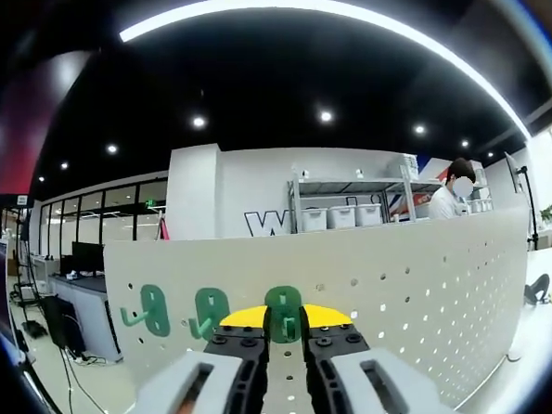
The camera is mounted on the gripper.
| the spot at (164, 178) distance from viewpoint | 315.4 cm. |
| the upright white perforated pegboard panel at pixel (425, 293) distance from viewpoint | 12.3 cm. |
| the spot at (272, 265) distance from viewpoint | 12.8 cm. |
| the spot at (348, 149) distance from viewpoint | 291.8 cm. |
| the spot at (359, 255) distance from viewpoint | 13.0 cm. |
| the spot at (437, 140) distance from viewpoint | 281.9 cm. |
